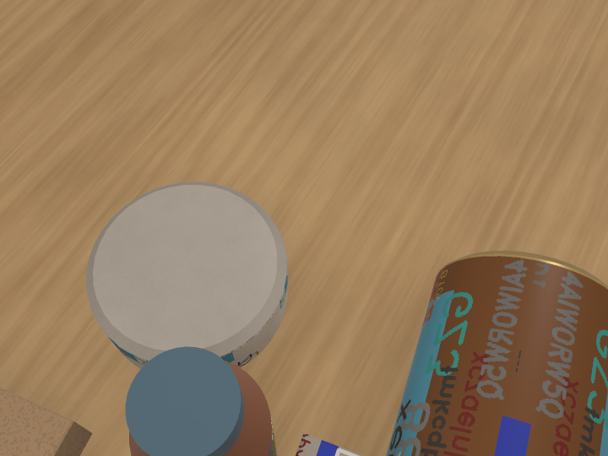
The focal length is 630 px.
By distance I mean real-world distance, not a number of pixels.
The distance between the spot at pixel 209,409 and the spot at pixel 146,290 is 0.11 m.
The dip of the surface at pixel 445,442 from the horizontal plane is 37 degrees.
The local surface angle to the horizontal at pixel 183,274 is 0 degrees.
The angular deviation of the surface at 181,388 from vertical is 90 degrees.
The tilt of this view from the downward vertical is 28 degrees.
